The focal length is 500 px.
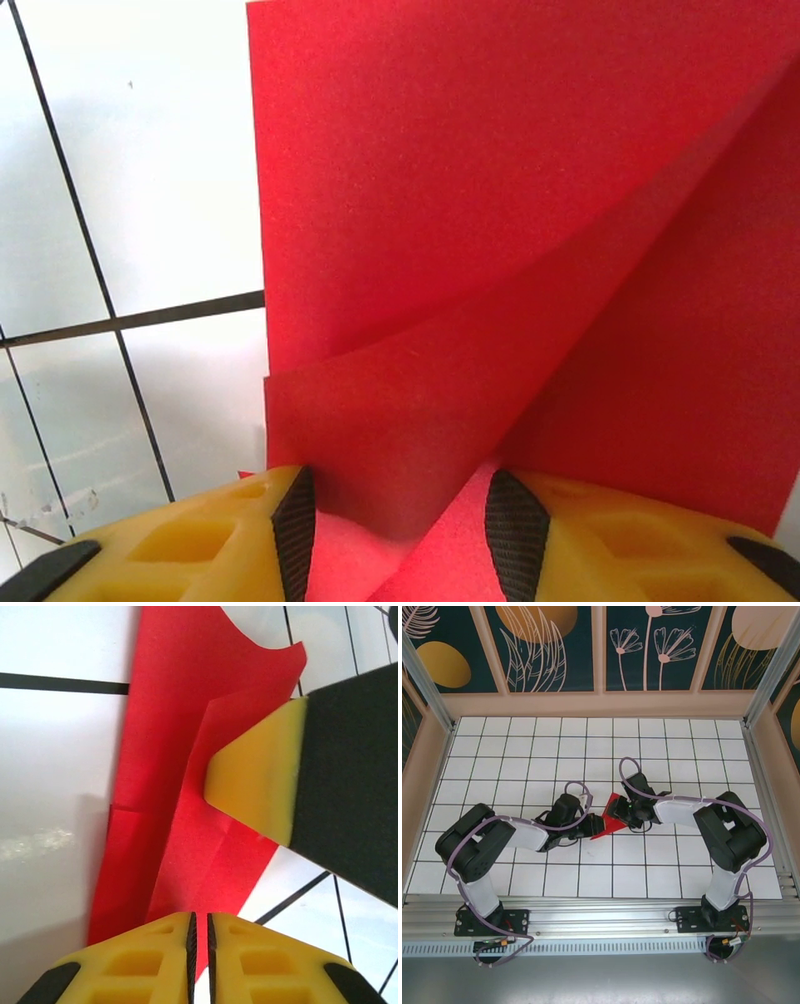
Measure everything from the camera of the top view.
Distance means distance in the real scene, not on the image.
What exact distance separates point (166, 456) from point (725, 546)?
0.138 m

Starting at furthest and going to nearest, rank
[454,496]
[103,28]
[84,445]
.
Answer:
[84,445] > [103,28] > [454,496]

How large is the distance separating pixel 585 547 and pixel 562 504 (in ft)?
0.034

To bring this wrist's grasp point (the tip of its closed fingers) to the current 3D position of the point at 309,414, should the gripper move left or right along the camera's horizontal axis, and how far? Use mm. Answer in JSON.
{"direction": "left", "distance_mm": 19}

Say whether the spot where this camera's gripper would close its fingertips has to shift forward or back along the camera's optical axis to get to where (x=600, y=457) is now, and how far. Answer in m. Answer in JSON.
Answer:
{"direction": "back", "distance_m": 0.019}

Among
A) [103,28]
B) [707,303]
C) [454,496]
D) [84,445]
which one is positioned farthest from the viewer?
[84,445]

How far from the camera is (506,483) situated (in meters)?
0.083

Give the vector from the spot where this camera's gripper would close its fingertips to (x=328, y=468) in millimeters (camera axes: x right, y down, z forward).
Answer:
(-16, -4, 1)

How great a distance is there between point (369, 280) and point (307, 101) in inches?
1.26

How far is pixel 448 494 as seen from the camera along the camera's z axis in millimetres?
87

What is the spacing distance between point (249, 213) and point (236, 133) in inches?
0.61

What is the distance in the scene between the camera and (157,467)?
0.149 m

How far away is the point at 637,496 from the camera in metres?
0.073

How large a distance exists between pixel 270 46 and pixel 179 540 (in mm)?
81

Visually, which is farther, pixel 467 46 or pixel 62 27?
pixel 62 27

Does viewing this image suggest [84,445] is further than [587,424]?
Yes

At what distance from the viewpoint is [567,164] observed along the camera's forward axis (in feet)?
0.214

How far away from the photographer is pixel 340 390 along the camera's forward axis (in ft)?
0.292

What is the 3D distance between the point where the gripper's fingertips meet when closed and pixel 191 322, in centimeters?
6.6

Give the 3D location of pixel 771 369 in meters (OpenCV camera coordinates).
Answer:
(0.046, 0.008, 0.060)

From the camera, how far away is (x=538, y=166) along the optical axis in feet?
0.220

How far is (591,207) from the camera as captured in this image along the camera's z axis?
0.215ft

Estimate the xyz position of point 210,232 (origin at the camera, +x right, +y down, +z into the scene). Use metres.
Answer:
(-0.041, -0.016, 0.107)

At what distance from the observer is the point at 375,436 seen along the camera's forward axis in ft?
0.286

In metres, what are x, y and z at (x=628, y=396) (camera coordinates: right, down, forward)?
(0.032, 0.013, 0.070)

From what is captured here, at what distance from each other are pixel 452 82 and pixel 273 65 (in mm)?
35

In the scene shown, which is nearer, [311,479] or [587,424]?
[587,424]
